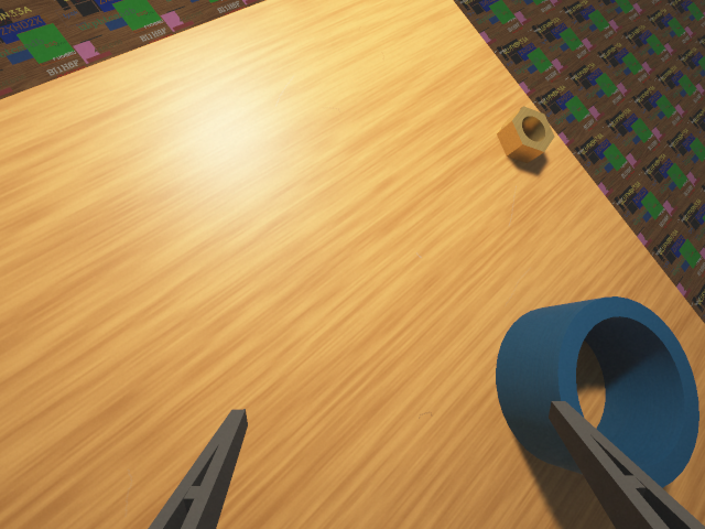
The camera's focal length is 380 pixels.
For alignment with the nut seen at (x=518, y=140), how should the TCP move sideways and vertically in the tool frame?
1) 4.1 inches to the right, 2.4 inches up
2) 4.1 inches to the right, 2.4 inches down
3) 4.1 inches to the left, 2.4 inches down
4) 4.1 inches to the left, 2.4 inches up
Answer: 1
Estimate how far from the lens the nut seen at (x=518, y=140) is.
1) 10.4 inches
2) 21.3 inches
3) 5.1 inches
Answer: 1
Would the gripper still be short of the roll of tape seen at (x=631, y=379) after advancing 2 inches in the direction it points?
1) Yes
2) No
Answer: 1
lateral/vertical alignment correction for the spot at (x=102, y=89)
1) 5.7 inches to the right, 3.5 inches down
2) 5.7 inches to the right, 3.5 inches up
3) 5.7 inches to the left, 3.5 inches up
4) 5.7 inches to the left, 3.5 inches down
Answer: 3
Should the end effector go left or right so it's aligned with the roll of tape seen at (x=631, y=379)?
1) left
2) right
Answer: 2
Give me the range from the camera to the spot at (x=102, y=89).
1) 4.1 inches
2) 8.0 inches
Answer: 2
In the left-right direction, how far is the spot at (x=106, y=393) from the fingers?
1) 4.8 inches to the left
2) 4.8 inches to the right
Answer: 1
